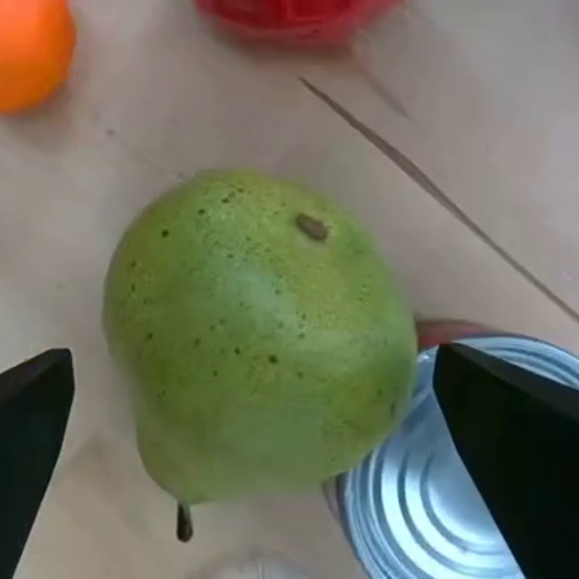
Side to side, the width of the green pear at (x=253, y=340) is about 2.5 inches.
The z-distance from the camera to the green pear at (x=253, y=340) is 4.0 inches.
